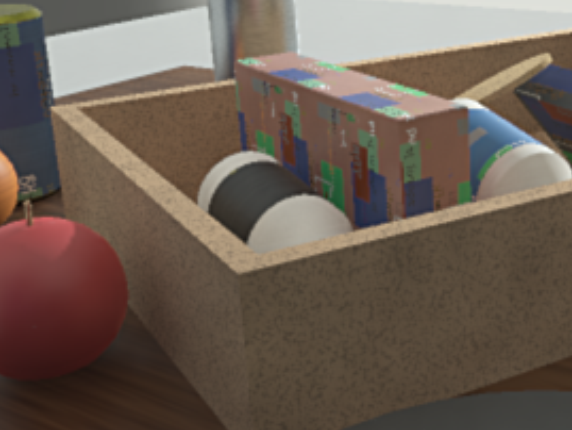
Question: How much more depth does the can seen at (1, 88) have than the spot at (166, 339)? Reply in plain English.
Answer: The additional distance from the camera to the can seen at (1, 88), beyond the spot at (166, 339), is 0.194 m.

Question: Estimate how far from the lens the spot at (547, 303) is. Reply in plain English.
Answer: The spot at (547, 303) sits 0.428 m from the camera.

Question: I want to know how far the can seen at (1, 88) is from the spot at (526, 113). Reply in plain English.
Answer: The direct distance between the can seen at (1, 88) and the spot at (526, 113) works out to 0.360 m.

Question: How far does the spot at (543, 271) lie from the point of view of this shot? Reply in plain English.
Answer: Along the camera's viewing axis, the spot at (543, 271) is 0.422 m out.

